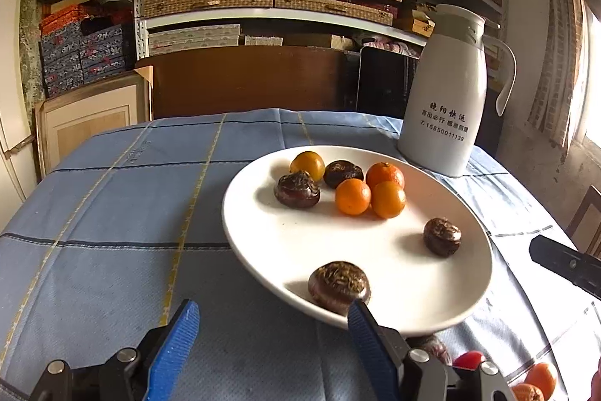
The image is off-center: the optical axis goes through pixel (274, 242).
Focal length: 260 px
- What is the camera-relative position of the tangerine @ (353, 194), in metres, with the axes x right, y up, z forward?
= (0.075, 0.040, 0.233)
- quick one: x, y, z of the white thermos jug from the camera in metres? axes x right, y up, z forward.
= (0.263, 0.185, 0.311)
